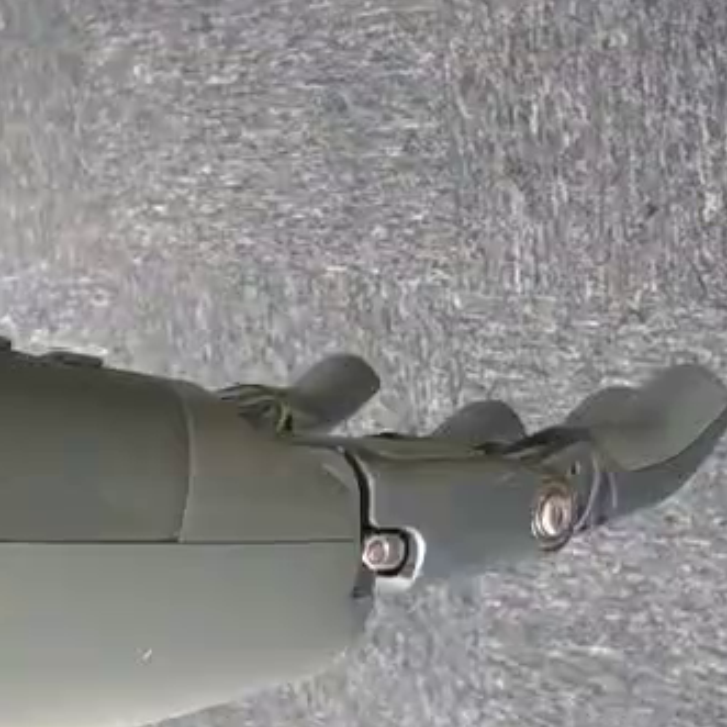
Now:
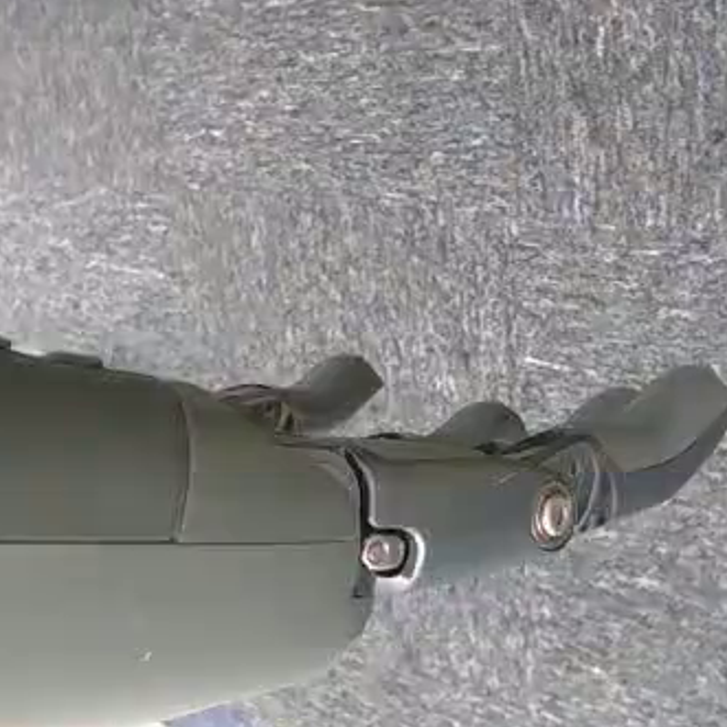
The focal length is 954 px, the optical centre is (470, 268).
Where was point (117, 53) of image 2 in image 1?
[58, 130]
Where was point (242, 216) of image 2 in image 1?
[186, 290]
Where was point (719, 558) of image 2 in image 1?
[668, 624]
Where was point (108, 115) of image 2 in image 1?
[50, 190]
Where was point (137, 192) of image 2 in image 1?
[79, 267]
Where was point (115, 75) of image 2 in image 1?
[56, 151]
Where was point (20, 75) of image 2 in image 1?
out of view
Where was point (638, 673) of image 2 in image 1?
out of view
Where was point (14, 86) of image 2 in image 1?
out of view
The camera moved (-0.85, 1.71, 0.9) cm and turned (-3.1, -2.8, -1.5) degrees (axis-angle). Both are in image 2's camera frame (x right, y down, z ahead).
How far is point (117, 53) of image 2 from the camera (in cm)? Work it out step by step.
Same point in image 1: (58, 130)
Lens distortion: small
Without the rotation = (58, 130) rotated by (3.1, 2.8, 1.5) degrees = (113, 70)
Parallax in y = 70 - 53 = 17 px
Pixels from centre = 70 - 268 = -198 px
Depth = (focal length * move down - pixels from centre * move ahead) / parallax = (954 * 1.71 - (-198) * 0.9) / 17 = (1631.34 - (-178.2)) / 17 = 1809.54 / 17 = 106.4 cm
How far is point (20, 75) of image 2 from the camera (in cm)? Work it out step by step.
Same point in image 1: out of view, so can't triangulate
Depth by eye ≈ 118.1 cm
